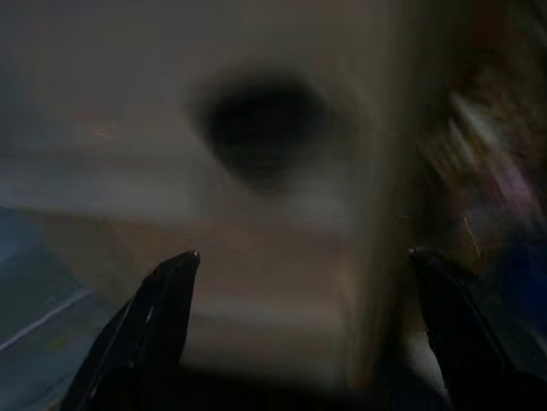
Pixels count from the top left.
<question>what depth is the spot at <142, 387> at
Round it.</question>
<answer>Looks like 7 centimeters.</answer>
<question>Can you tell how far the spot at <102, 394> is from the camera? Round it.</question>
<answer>Roughly 7 centimeters from the viewpoint.</answer>
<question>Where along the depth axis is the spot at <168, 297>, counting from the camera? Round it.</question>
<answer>Approximately 9 centimeters.</answer>
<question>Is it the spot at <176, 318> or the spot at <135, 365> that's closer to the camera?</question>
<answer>The spot at <135, 365> is the nearer one.</answer>
